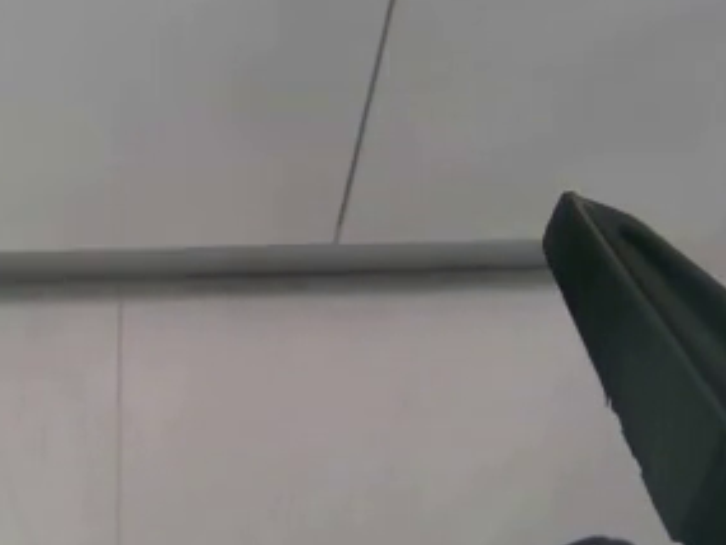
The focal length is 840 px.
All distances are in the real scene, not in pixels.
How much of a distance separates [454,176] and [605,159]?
0.132m

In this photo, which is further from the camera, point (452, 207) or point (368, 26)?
point (452, 207)

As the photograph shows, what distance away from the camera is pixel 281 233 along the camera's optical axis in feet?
2.591

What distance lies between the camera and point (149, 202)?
717 mm

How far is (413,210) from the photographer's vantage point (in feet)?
2.635

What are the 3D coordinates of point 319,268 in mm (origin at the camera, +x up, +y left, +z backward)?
(4, 51, -916)

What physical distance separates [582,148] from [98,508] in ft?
1.746

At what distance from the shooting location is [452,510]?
2.579 ft

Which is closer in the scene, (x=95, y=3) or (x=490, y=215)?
(x=95, y=3)

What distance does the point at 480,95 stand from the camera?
714 mm

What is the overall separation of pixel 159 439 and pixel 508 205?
1.294ft

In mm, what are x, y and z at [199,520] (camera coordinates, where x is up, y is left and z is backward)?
(-220, 145, -720)

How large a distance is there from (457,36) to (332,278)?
0.337 metres

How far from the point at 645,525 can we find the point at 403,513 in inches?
8.85

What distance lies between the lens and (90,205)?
703 millimetres

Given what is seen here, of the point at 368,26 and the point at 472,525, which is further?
the point at 472,525

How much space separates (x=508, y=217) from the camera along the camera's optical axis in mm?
837

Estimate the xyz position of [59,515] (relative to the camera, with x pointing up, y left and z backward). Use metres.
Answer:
(-0.215, 0.265, -0.691)

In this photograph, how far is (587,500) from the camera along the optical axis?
32.57 inches

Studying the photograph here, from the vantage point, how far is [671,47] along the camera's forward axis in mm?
714

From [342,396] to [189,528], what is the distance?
8.02 inches
